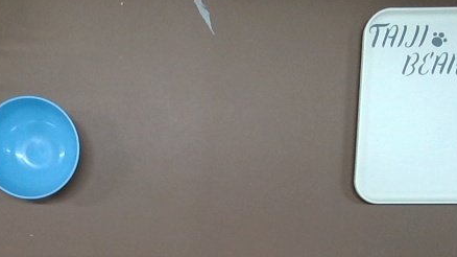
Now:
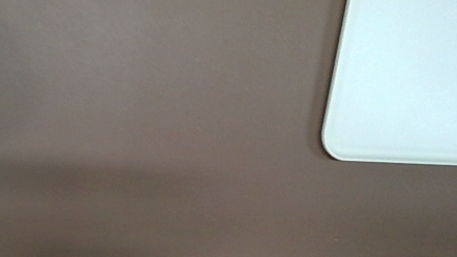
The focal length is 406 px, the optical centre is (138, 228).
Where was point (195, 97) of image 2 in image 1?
[246, 161]
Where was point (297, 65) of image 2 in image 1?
[326, 132]
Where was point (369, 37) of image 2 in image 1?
[384, 107]
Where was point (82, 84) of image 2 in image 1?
[161, 156]
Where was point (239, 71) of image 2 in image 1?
[279, 140]
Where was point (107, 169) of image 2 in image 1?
[181, 218]
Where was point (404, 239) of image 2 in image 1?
out of view
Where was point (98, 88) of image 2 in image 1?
[172, 158]
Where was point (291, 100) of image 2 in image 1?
[324, 159]
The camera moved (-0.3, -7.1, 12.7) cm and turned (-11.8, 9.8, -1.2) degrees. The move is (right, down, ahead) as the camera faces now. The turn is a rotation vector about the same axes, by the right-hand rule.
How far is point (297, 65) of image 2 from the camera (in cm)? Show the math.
In image 1: (326, 132)
Lens distortion: small
Without the rotation = (326, 132) rotated by (11.8, -9.8, 1.2) degrees = (260, 51)
Disparity in x = 260 − 297 = -37 px
Pixels from centre = 260 − 138 = 122 px
Depth = (focal length × move right − pixels from centre × move ahead) ÷ disparity = (406 × (-0.3) − 122 × 12.7) ÷ (-37) = (-121.8 − 1549.4) ÷ (-37) = -1671.2 ÷ (-37) = 45.2 cm
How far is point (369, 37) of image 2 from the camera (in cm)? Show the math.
In image 1: (384, 107)
Lens distortion: small
Without the rotation = (384, 107) rotated by (11.8, -9.8, 1.2) degrees = (316, 29)
Disparity in x = 316 − 369 = -53 px
Pixels from centre = 316 − 138 = 178 px
Depth = (focal length × move right − pixels from centre × move ahead) ÷ disparity = (406 × (-0.3) − 178 × 12.7) ÷ (-53) = (-121.8 − 2260.6) ÷ (-53) = -2382.4 ÷ (-53) = 45.0 cm
